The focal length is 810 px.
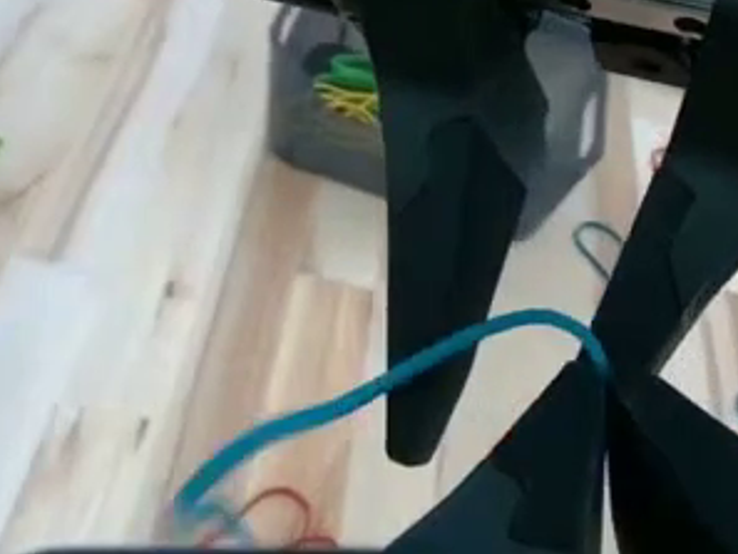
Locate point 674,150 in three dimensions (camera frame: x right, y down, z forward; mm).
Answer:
(42, -18, 105)

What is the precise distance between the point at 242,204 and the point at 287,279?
0.055m

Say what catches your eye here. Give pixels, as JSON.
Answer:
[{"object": "teal band", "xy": [408, 368]}]

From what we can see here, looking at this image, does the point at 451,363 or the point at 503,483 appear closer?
the point at 503,483

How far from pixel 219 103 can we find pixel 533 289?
0.224m

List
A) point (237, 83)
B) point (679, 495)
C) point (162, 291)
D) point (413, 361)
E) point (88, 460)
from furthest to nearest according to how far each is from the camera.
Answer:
point (237, 83) > point (162, 291) > point (88, 460) > point (413, 361) > point (679, 495)

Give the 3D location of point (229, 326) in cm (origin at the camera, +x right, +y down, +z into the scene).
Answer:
(-6.7, 2.5, 43.1)

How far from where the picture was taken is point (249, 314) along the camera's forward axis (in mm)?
437

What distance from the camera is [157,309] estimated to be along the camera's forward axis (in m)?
0.429

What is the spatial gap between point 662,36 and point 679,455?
0.080 m

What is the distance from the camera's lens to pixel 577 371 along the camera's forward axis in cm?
10.0

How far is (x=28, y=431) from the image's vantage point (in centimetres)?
38.2

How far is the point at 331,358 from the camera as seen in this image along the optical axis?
1.420 feet

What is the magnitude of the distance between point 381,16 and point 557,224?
0.424m

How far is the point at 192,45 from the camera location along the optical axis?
1.784 ft

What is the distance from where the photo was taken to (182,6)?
563 mm

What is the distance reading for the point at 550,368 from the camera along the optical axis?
458mm

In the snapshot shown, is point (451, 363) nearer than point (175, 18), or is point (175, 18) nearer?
point (451, 363)
